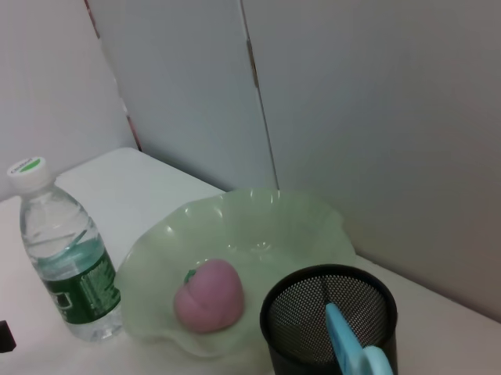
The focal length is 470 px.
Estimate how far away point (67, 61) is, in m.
0.747
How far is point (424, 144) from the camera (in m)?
0.358
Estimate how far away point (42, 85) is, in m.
0.735
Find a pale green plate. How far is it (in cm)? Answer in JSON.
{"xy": [272, 233], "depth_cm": 50.7}
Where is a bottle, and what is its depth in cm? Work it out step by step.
Position in the image: (65, 248)
Edge pixels: (24, 160), (107, 337)
Size in pixels = sqrt((107 - 24)**2 + (337 - 160)**2) = 195 px
Physical size ~ 18.0 cm
Depth = focal length * physical size / size in pixels = 470 * 18.0 / 195 = 43.4 cm
